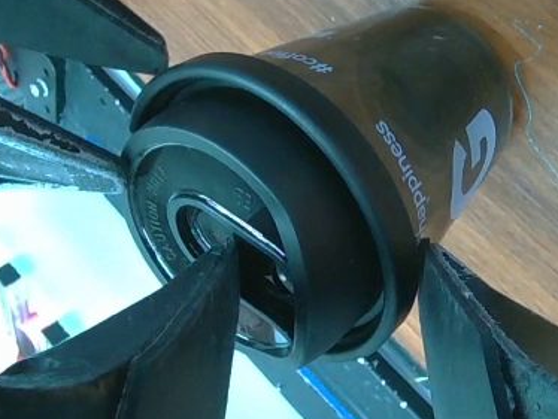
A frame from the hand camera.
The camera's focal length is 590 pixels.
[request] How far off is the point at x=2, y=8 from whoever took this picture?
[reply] 15.3 centimetres
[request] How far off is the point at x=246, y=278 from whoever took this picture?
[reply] 14.4 centimetres
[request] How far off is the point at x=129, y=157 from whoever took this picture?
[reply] 15.0 centimetres
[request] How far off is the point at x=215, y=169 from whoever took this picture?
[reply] 13.5 centimetres
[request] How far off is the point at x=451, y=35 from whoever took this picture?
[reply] 17.5 centimetres
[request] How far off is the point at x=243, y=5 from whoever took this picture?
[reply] 25.8 centimetres
